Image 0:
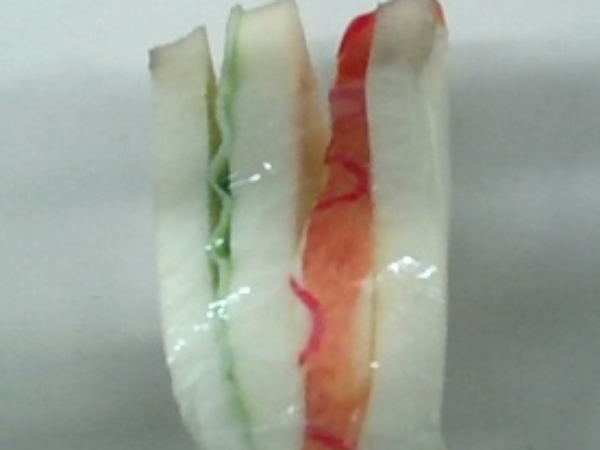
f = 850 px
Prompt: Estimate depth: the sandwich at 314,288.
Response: 4.8 in

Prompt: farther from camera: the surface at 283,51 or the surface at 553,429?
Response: the surface at 553,429

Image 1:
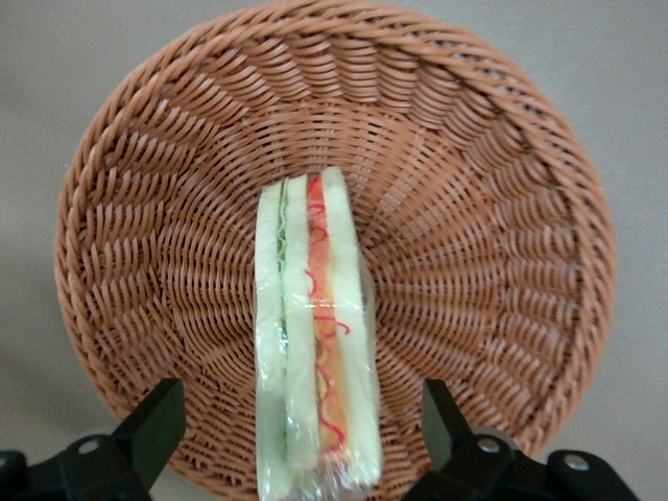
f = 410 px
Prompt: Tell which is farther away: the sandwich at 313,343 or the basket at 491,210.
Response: the basket

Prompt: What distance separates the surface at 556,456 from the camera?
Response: 3.9 in

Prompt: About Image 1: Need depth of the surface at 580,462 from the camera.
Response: 3.7 in

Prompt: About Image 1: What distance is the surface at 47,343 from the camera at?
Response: 11.7 in

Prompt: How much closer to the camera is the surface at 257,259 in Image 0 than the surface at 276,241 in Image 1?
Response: 2.9 in

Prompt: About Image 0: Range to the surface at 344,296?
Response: 4.7 in

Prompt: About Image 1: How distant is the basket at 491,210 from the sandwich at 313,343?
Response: 5.3 in

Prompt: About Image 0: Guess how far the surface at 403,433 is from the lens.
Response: 4.7 in

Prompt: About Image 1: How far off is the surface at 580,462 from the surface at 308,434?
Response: 3.8 in

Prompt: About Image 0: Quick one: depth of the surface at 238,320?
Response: 4.9 in

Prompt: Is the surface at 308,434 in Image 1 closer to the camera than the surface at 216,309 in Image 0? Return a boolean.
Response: false

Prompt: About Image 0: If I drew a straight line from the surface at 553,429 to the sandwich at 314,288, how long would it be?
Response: 6.8 in

